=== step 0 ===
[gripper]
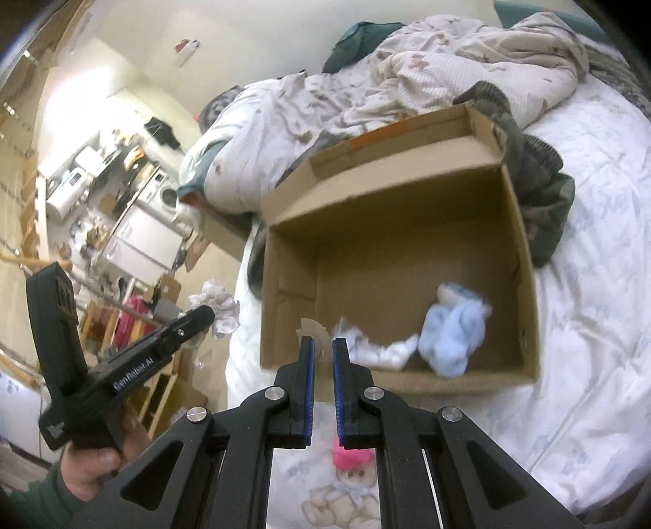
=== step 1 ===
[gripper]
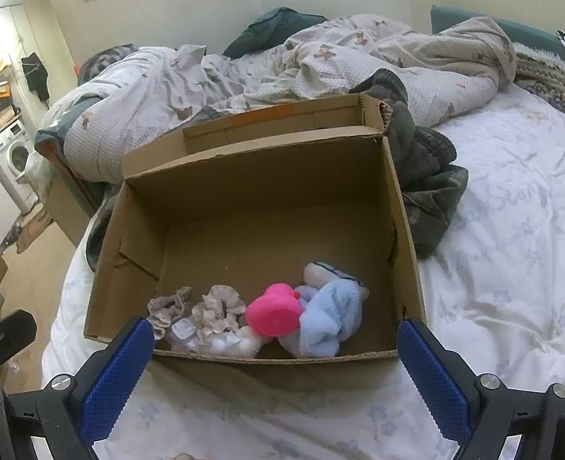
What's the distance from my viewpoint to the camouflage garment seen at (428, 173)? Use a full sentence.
Along the camera's viewing axis, the camouflage garment seen at (428, 173) is 12.4 in out.
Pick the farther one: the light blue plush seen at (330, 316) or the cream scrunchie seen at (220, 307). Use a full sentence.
Out of the light blue plush seen at (330, 316) and the cream scrunchie seen at (220, 307), the one further from the camera is the cream scrunchie.
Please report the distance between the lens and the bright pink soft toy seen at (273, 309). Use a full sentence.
The bright pink soft toy seen at (273, 309) lies at roughly 9.2 in from the camera.
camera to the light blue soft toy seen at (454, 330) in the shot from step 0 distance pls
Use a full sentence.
The light blue soft toy seen at (454, 330) in the shot from step 0 lies at roughly 7.7 in from the camera.
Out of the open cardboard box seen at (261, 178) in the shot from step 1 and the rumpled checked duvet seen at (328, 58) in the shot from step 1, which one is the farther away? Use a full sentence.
Looking at the open cardboard box seen at (261, 178) in the shot from step 1 and the rumpled checked duvet seen at (328, 58) in the shot from step 1, the one further back is the rumpled checked duvet.
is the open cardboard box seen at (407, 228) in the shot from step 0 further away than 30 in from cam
No
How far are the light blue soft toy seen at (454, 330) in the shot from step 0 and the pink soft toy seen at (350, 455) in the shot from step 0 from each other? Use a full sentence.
The pink soft toy seen at (350, 455) in the shot from step 0 lies at a distance from the light blue soft toy seen at (454, 330) in the shot from step 0 of about 6.6 in.
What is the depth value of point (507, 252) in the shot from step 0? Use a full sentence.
Seen from the camera, point (507, 252) in the shot from step 0 lies at a depth of 8.9 in.
